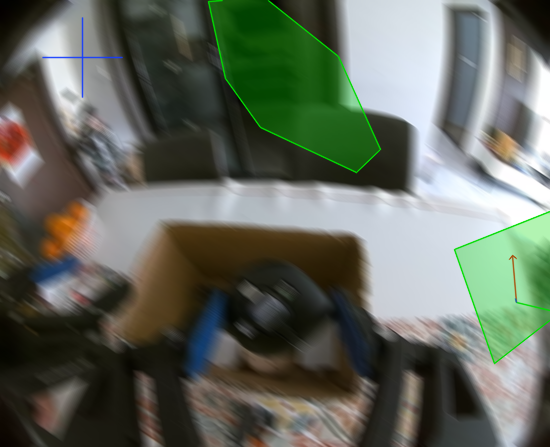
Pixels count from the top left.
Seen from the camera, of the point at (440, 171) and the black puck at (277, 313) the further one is the point at (440, 171).
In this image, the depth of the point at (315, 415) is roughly 20.8 centimeters.
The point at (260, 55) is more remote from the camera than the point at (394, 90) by 131.3 centimeters.
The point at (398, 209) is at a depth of 40.5 centimeters.
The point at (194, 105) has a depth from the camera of 123.9 centimeters.
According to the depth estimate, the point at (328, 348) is 24.5 centimeters from the camera.
